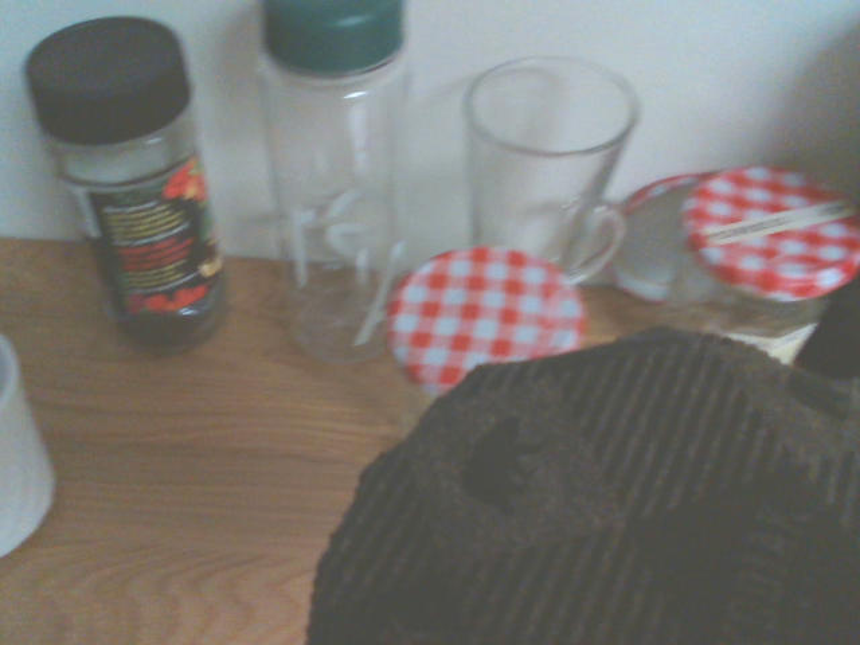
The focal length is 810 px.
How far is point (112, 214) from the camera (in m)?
0.36
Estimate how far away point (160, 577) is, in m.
0.36
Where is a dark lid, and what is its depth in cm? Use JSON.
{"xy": [105, 77], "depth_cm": 32.3}
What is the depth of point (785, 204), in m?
0.37
